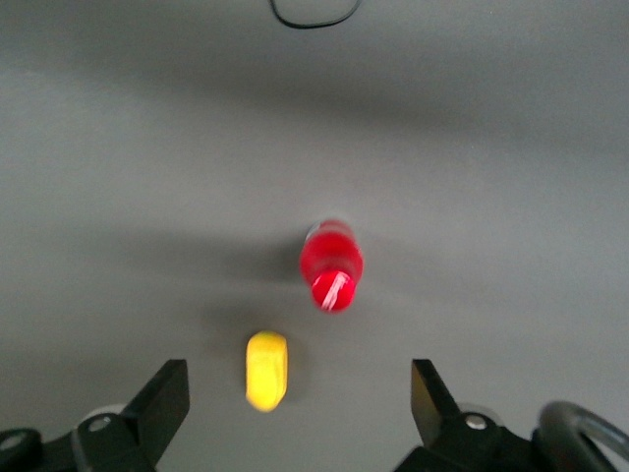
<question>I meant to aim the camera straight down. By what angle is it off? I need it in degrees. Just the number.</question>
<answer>8</answer>
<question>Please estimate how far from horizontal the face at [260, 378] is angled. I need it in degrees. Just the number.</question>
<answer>6</answer>
